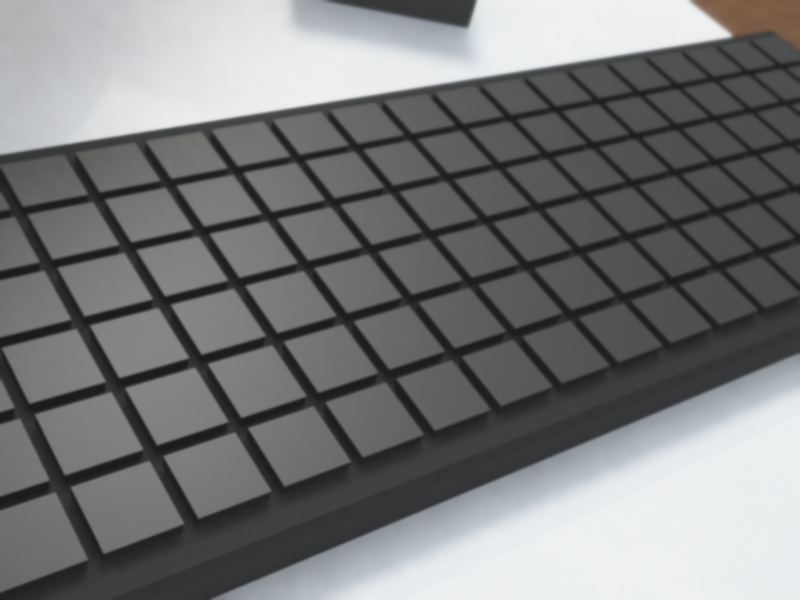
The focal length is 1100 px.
[request] The point at (565,74) is how far from the camera?
A. 799 millimetres B. 169 millimetres C. 367 millimetres
[reply] C.
[request] Let me know the depth of the point at (424,52).
A. 389 millimetres B. 648 millimetres
[reply] A.
[request] How much distance separates the camera from the point at (155,476)?
A. 975 millimetres B. 459 millimetres C. 2072 millimetres D. 216 millimetres
[reply] D.
